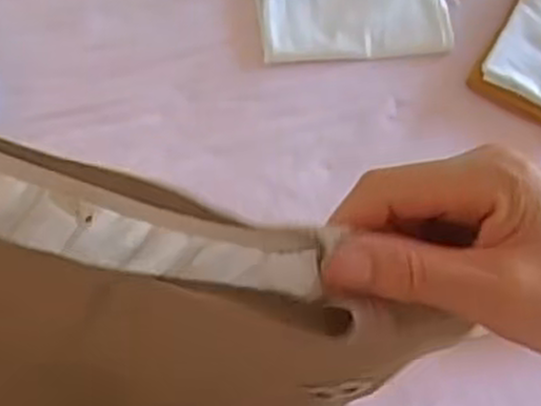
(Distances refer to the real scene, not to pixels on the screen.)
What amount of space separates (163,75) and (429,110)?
344 mm

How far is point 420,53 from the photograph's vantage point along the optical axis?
106.5cm

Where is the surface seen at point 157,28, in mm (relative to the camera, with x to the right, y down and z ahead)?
(-151, -233, 1093)

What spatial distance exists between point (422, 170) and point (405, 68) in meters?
0.809

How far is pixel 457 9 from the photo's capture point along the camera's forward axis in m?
1.091

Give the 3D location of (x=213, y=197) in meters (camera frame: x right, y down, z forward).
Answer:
(-0.068, -0.007, 0.981)

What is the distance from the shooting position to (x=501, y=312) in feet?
0.901

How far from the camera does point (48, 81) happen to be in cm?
106.0

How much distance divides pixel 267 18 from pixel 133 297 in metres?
0.815

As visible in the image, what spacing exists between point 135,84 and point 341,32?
27.6 cm

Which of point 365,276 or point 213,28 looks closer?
point 365,276

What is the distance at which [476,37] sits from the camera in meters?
1.062

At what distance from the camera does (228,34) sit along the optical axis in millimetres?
1080

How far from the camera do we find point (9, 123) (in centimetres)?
103.0

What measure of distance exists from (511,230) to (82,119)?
82.9 centimetres

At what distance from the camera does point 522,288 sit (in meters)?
0.274

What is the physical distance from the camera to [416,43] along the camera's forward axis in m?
1.063

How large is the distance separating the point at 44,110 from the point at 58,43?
0.109 meters

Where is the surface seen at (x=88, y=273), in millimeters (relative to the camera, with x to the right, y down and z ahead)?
(-65, 25, 295)
